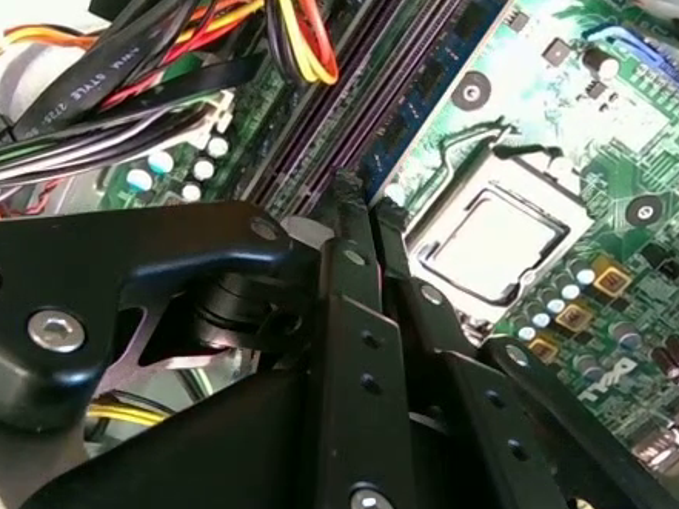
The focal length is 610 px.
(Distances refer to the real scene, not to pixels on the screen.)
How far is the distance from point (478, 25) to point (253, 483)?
13.2 cm

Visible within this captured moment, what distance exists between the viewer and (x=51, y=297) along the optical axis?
0.241 ft

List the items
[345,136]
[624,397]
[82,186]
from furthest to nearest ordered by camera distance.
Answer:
[624,397] > [82,186] > [345,136]

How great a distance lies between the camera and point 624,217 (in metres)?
0.208

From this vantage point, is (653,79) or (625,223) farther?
(625,223)

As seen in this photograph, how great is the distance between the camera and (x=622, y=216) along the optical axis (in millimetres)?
207

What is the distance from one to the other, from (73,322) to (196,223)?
1.42 inches

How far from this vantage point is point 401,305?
12.5 centimetres

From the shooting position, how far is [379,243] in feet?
0.483

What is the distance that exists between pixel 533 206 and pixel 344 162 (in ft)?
0.208

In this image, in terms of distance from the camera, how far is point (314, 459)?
0.068m

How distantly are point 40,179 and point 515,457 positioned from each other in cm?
10.5

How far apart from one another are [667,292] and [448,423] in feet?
0.549

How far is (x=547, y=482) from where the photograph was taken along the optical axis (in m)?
0.080

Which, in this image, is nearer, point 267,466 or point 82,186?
point 267,466

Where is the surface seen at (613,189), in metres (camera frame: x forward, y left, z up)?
(0.202, -0.089, 0.021)

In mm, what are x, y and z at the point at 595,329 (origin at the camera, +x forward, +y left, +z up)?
(233, -95, -28)

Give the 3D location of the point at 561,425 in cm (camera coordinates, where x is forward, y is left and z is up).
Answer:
(10.5, -3.8, -2.9)

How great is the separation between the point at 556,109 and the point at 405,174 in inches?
1.91

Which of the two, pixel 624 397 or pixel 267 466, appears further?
pixel 624 397

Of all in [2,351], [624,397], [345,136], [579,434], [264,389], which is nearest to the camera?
[2,351]

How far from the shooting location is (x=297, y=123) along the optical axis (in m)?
0.178

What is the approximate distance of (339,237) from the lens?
133 mm
